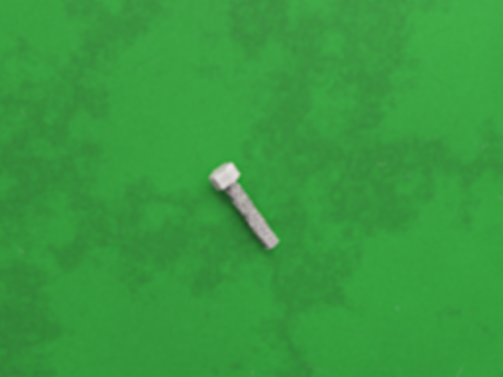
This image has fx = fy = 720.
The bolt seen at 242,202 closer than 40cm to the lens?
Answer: yes
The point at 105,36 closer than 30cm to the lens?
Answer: yes
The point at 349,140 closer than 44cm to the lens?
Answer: yes
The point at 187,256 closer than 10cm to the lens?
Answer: no
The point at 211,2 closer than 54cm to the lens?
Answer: yes
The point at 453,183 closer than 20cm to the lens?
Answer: no
